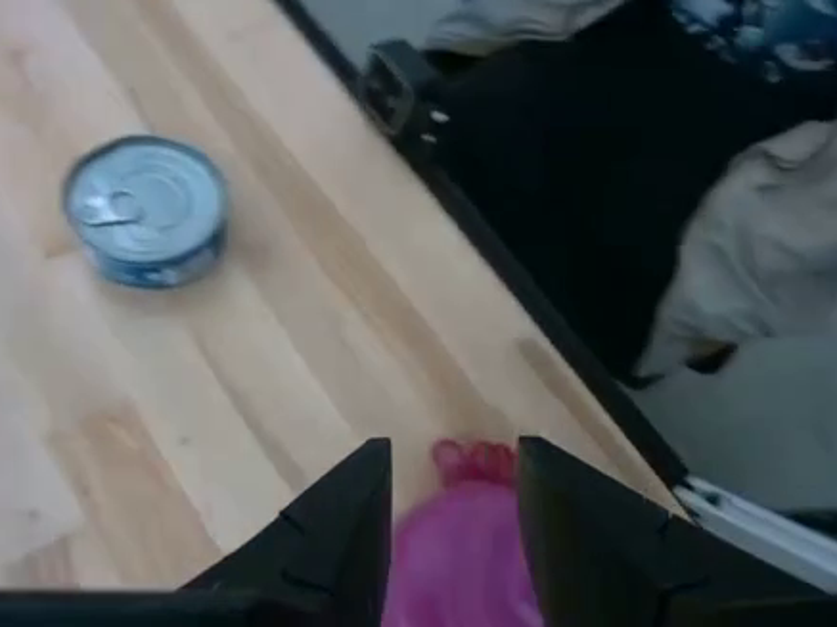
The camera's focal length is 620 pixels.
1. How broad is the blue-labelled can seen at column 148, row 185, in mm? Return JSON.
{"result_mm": 83}
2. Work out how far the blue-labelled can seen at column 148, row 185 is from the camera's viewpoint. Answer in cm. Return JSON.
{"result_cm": 34.6}
